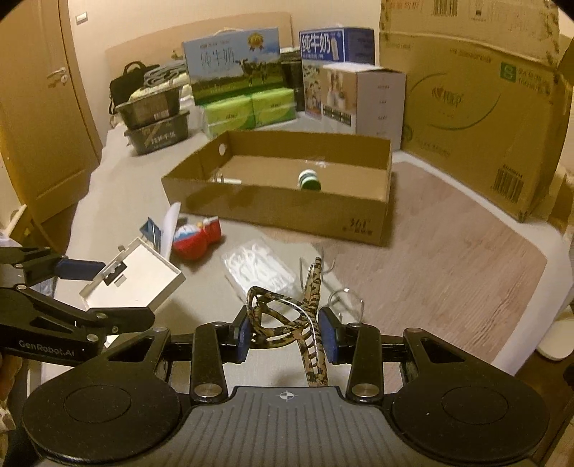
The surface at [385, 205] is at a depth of 28.5 centimetres.
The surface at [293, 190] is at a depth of 31.3 centimetres.
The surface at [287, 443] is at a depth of 4.2 centimetres.
